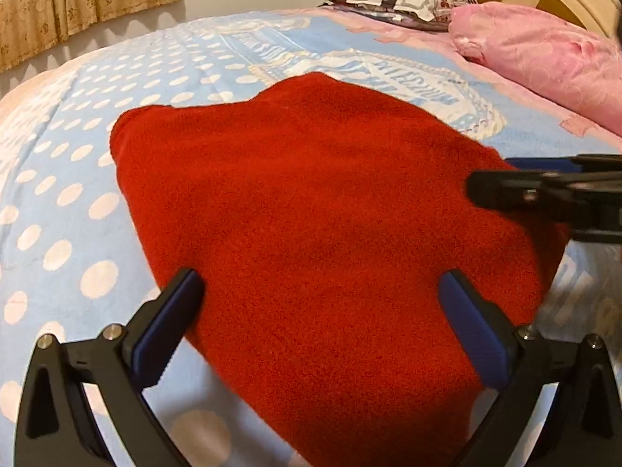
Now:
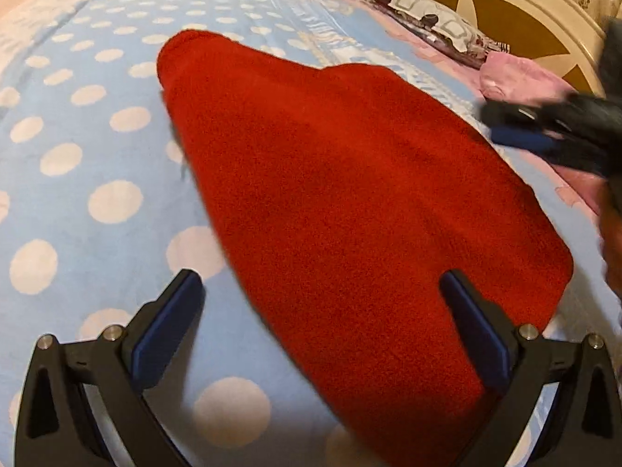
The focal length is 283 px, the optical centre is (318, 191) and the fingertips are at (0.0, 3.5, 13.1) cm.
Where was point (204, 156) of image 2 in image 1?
[148, 223]
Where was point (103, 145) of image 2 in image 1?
[86, 235]
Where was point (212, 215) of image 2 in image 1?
[161, 273]
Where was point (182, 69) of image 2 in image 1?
[125, 151]
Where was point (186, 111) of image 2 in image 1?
[133, 188]
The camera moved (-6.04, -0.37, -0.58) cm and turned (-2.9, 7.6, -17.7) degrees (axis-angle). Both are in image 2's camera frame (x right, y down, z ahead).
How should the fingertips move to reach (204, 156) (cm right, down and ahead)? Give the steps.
Same point in image 1: (148, 223)
Lens distortion: too large to triangulate
Estimated depth ≈ 13.4 cm
Right of the camera ≈ -5.8 cm
Down from the camera ≈ -1.8 cm
Offset = (right, down, depth) - fingertips = (-5.8, -1.8, 13.4) - (0.0, 3.5, 13.1) = (-5.8, -5.3, 0.3) cm
Between the fingers? no
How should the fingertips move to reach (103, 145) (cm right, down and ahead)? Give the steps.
Same point in image 1: (86, 235)
Lens distortion: too large to triangulate
Estimated depth ≈ 14.0 cm
Right of the camera ≈ -13.7 cm
Down from the camera ≈ -2.9 cm
Offset = (right, down, depth) - fingertips = (-13.7, -2.9, 14.0) - (0.0, 3.5, 13.1) = (-13.7, -6.4, 0.9) cm
Between the fingers? no
